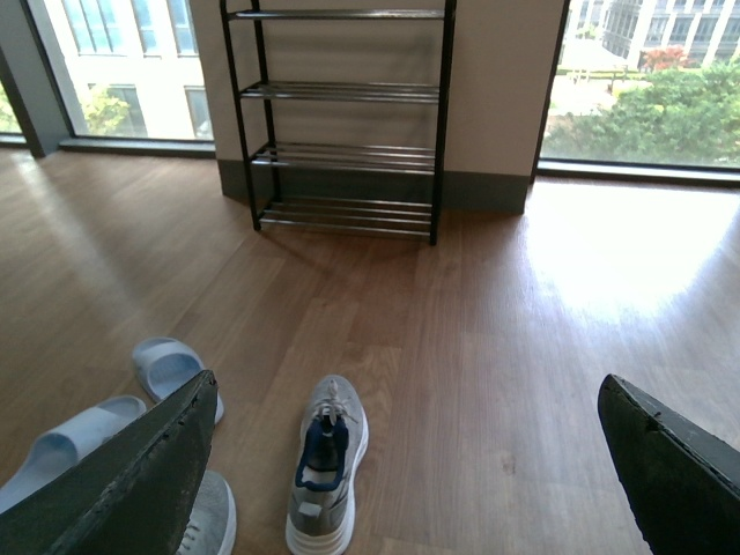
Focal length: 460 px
The picture puts the sneaker at 324,464 at a depth of 52.7 centimeters.
Pixel 562,424 lies at roughly 71.7 centimeters from the camera.
The distance of pixel 672,326 from the sneaker at 324,464 is about 78.2 centimeters.
The camera sees pixel 715,393 at a depth of 76.7 centimeters.
The offset in depth of pixel 672,326 relative to pixel 376,513 is 31.7 centimeters.
Relative to the camera, pixel 2,267 sits at a depth of 112.4 centimeters.
By my estimate, pixel 590,421 is 72.4 centimeters from the camera.
